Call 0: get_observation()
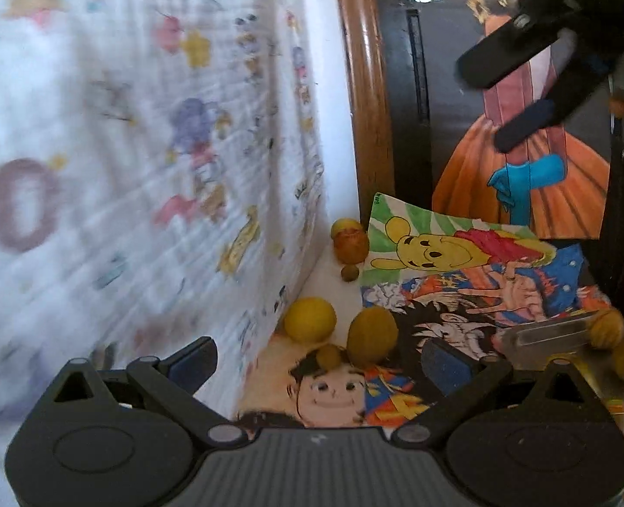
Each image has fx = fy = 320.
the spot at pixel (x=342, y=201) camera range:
66.0 centimetres
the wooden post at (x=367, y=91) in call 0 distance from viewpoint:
55.3 centimetres
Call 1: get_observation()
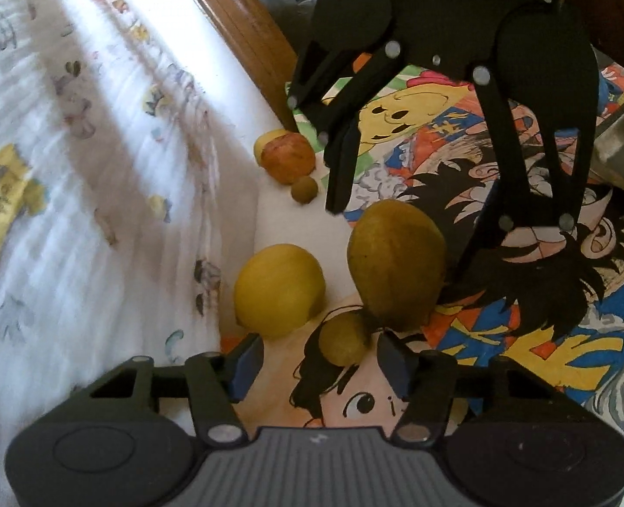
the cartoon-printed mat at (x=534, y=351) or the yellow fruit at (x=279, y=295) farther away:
The yellow fruit
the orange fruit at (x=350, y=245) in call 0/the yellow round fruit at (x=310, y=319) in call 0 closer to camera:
The yellow round fruit
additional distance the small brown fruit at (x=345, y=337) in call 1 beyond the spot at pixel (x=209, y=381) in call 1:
7.5 centimetres
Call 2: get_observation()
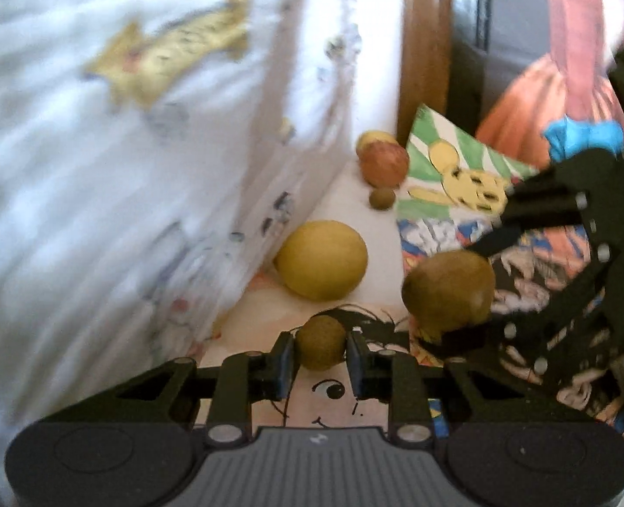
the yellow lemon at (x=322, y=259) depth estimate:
20.3 centimetres
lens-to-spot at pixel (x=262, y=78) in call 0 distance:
26.3 centimetres
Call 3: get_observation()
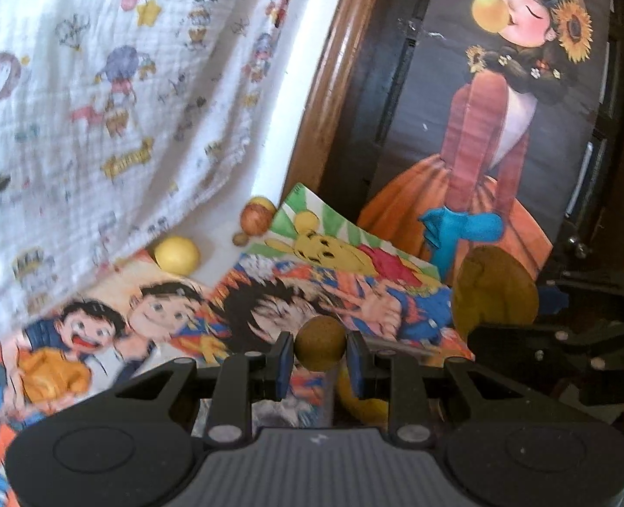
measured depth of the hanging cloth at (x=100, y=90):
20.2 centimetres
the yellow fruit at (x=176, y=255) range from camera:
39.3 centimetres
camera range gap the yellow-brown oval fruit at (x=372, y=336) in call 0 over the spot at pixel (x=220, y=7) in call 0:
13.2 centimetres
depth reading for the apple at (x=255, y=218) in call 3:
59.3 centimetres
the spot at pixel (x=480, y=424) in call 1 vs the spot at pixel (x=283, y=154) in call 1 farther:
The spot at pixel (x=283, y=154) in call 1
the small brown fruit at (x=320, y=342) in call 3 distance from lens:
15.1 centimetres
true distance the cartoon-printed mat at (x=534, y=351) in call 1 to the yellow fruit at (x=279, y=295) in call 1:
14.0 centimetres
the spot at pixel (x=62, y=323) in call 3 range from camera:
25.2 centimetres
